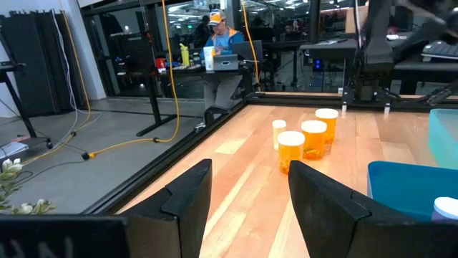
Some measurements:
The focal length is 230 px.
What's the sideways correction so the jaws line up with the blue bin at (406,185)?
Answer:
Right 21.3 centimeters.
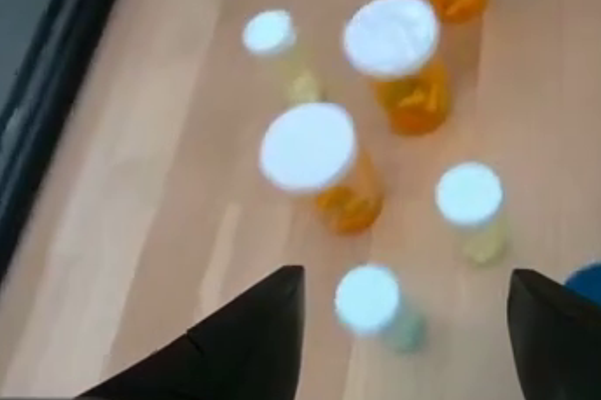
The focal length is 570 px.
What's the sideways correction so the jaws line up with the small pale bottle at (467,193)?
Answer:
Right 3.2 centimeters.
